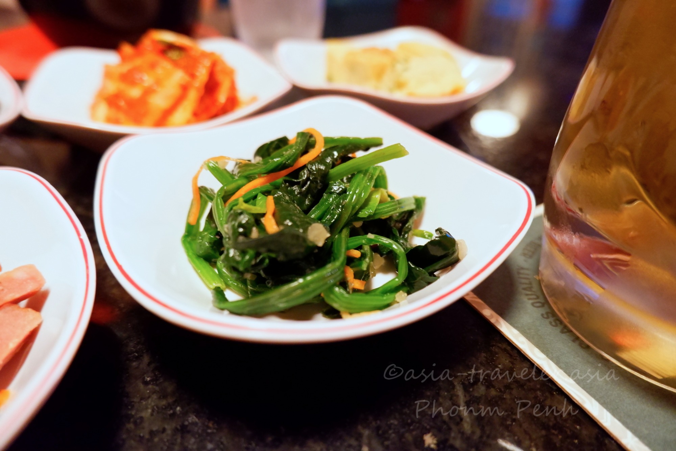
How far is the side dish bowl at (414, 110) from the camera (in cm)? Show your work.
Edges: (279, 41), (476, 103)
Real size: about 12.7 cm
Apparent size = sqrt((476 - 279)^2 + (103 - 41)^2) = 207 px
Focal length: about 430 px
Depth = focal length * real size / apparent size = 430 * 12.7 / 207 = 26.4 cm
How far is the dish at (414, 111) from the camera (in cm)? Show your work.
Edges: (282, 39), (477, 101)
Real size: about 12.6 cm
Apparent size = sqrt((477 - 282)^2 + (101 - 39)^2) = 205 px
Depth = focal length * real size / apparent size = 430 * 12.6 / 205 = 26.4 cm
